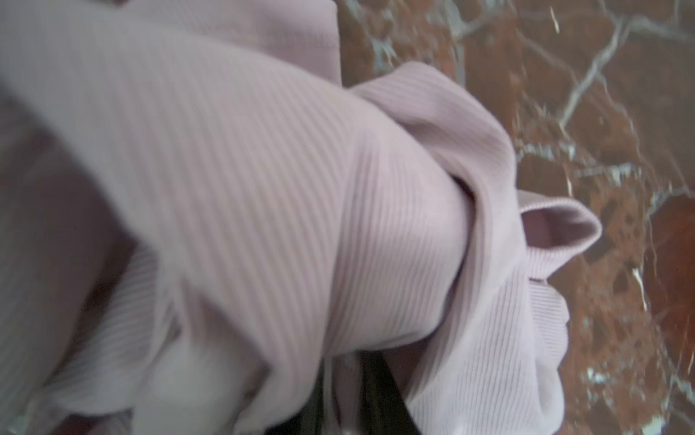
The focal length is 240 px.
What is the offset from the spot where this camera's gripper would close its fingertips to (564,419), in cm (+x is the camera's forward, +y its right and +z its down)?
(5.5, 13.5, 6.6)

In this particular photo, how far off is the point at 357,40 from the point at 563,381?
8.61 inches

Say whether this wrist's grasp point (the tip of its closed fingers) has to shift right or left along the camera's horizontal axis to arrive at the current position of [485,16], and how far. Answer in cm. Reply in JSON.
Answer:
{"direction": "right", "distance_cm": 7.8}

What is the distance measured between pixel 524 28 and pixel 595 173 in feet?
0.308

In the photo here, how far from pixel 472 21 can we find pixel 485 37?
11mm

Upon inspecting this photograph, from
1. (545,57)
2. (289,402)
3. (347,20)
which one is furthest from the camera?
(545,57)

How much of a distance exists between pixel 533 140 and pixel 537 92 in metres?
0.026

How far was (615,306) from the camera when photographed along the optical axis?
6.18 inches

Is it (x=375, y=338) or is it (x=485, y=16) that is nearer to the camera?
(x=375, y=338)

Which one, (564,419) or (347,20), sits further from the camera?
(564,419)

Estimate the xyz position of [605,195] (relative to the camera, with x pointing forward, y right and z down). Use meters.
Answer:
(0.154, 0.164, -0.012)

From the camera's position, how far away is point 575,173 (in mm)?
149

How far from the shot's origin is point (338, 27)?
0.385 ft

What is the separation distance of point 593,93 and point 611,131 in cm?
2.6

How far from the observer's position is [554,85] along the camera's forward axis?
0.475ft

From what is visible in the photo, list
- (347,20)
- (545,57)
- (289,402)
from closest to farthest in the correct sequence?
(289,402), (347,20), (545,57)

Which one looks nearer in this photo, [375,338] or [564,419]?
[375,338]

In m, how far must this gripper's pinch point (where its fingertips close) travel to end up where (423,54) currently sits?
0.140

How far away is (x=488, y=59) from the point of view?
135mm

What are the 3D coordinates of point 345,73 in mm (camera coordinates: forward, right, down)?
(119, 0, -65)

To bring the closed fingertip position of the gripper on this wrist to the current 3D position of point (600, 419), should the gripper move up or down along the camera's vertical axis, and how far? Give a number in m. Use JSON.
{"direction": "down", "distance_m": 0.070}

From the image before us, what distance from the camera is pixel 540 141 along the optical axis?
5.64 inches

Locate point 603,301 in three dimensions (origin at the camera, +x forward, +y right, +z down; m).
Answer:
(0.155, 0.164, 0.051)

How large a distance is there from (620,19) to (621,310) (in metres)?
0.174

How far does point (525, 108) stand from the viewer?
5.54 inches

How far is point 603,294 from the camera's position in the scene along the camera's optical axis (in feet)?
0.508

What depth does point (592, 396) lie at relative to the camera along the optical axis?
154mm
